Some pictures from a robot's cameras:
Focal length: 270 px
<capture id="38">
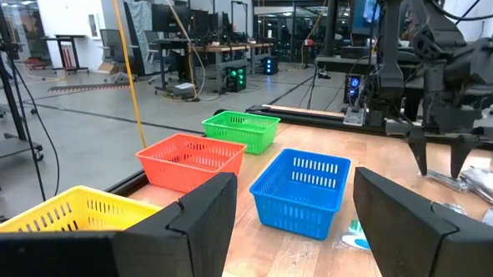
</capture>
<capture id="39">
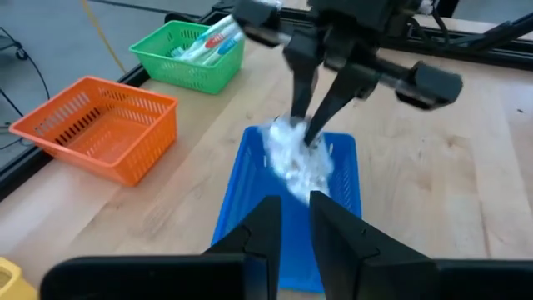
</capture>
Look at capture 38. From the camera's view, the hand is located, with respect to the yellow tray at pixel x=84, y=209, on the right.
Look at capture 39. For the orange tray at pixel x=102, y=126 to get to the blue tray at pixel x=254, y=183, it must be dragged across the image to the right.
